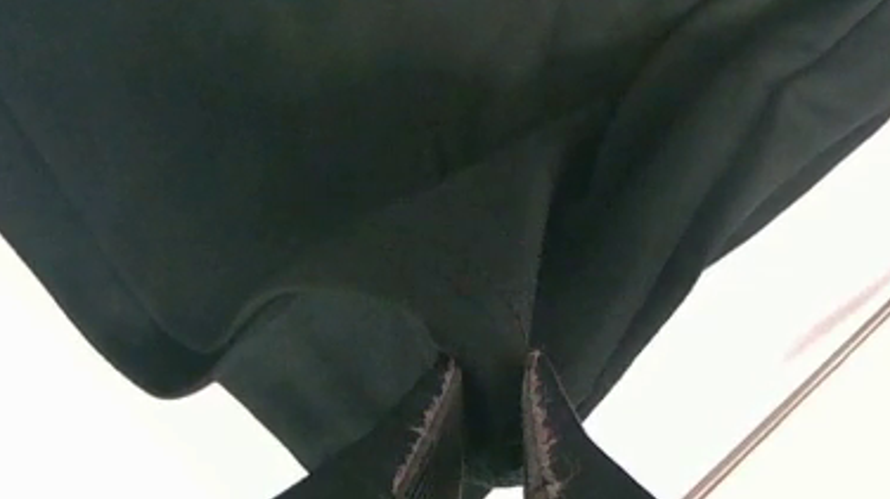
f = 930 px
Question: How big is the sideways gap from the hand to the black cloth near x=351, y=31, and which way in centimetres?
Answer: Left 3.2 centimetres.

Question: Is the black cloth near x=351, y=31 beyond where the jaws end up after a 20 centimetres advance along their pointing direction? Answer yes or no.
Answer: No.

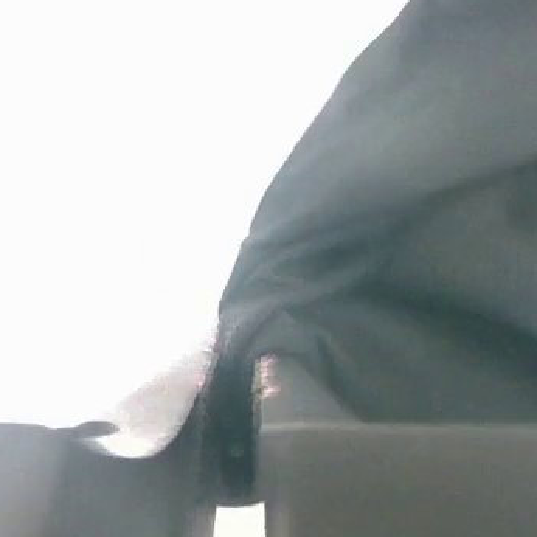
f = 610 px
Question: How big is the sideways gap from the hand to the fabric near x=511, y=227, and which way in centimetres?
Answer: Right 7.7 centimetres.

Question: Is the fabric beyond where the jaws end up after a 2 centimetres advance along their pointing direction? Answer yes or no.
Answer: Yes.

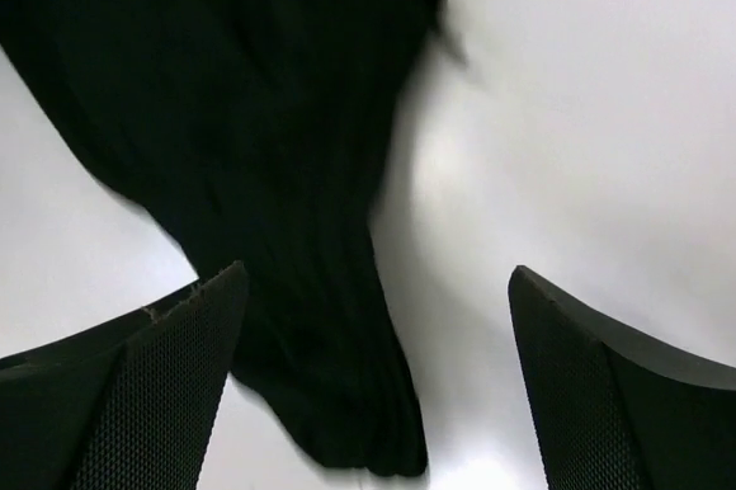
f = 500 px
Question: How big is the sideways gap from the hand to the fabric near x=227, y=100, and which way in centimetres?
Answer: Left 9.9 centimetres.

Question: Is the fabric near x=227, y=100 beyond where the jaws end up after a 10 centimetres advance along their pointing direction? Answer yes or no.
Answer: Yes.

